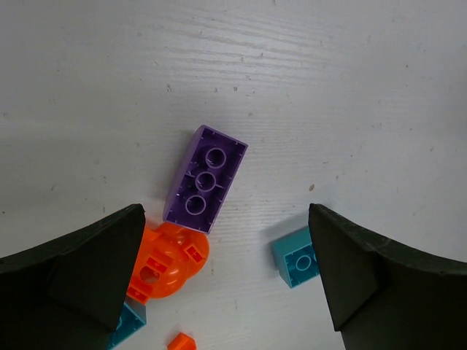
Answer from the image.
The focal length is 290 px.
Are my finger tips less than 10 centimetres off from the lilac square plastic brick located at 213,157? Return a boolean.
true
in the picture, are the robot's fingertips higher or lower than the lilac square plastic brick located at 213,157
lower
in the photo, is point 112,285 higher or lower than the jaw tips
lower
